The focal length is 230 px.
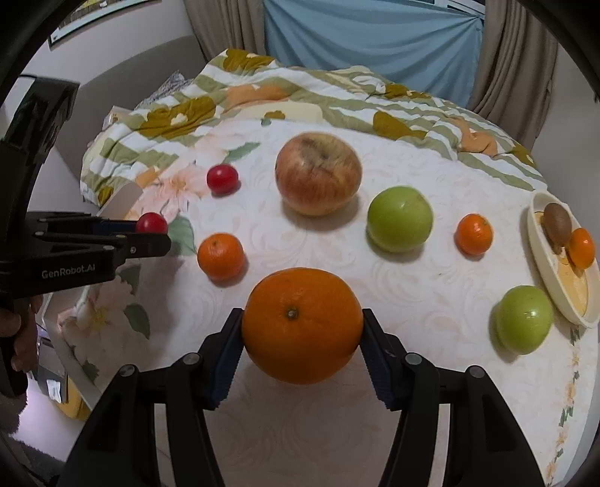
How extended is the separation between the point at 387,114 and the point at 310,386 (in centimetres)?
73.0

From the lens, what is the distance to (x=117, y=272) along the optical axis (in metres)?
0.183

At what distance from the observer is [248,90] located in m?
0.679

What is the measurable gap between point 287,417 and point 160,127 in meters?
0.970

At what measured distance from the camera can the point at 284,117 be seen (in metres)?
0.609

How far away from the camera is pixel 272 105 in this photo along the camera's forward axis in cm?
63.3

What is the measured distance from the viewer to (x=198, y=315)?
16.0 cm

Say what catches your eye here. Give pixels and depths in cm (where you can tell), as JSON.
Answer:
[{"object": "cream dish", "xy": [543, 270]}, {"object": "big apple", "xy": [317, 174], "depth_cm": 15.2}, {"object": "striped quilt", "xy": [262, 86], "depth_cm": 67.6}, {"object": "red fruit", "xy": [152, 223], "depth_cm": 15.5}]

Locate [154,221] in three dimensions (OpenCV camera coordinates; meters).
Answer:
(-0.117, -0.028, 0.157)

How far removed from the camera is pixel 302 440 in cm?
11.1

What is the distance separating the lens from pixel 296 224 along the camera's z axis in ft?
0.647

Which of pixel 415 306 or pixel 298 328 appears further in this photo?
pixel 415 306

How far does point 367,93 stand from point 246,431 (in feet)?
3.595

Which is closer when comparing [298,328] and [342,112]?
[298,328]

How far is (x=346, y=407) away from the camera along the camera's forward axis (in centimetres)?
12.1

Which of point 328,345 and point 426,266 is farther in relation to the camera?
point 426,266

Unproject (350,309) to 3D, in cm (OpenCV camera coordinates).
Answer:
(2.2, 2.3, 9.9)

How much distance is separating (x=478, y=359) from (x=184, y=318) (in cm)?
23.2
